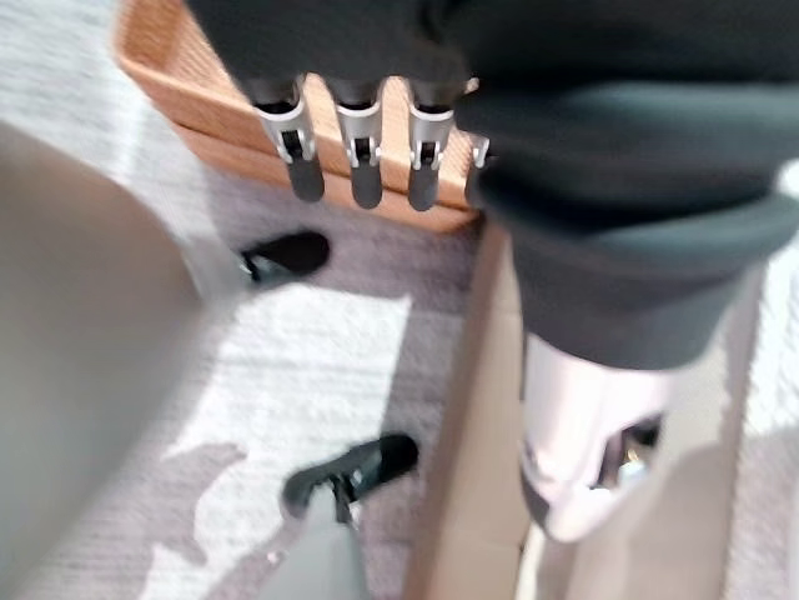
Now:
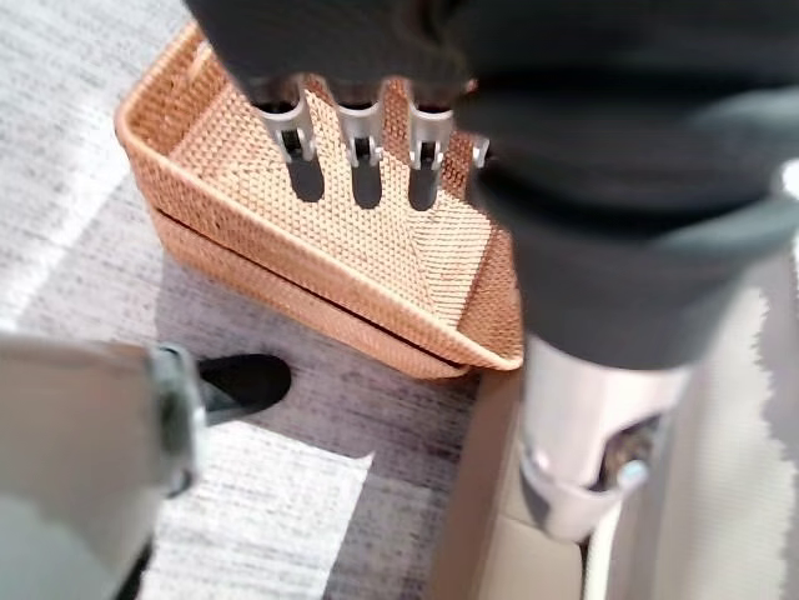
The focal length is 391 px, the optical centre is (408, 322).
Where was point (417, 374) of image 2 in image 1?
[437, 227]
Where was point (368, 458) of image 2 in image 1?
[407, 298]
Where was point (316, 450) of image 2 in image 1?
[363, 298]
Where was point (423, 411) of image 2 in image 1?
[450, 258]
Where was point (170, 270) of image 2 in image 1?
[209, 176]
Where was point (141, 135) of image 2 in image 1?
[141, 61]
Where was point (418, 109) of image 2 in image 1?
on the gripper
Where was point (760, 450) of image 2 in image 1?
hidden
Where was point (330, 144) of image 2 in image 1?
hidden
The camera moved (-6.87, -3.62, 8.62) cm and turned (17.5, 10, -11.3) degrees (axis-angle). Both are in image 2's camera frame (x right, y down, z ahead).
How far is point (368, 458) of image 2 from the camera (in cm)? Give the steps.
In image 1: (407, 298)
Lens distortion: small
Without the rotation = (407, 298) rotated by (-17.5, -10, 11.3) degrees = (330, 413)
Disparity in y = 413 - 458 = -45 px
Pixels from centre = 413 - 322 = 91 px
Depth = (focal length × move down - pixels from centre × move ahead) / disparity = (391 × (-3.62) - 91 × 8.62) / (-45) = (-1415.42 - 784.42) / (-45) = -2199.84 / (-45) = 48.9 cm
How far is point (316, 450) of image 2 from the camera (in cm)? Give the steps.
In image 1: (363, 298)
Lens distortion: small
Without the rotation = (363, 298) rotated by (-17.5, -10, 11.3) degrees = (283, 404)
Disparity in y = 404 - 450 = -46 px
Pixels from centre = 404 - 322 = 82 px
Depth = (focal length × move down - pixels from centre × move ahead) / disparity = (391 × (-3.62) - 82 × 8.62) / (-46) = (-1415.42 - 706.84) / (-46) = -2122.26 / (-46) = 46.1 cm
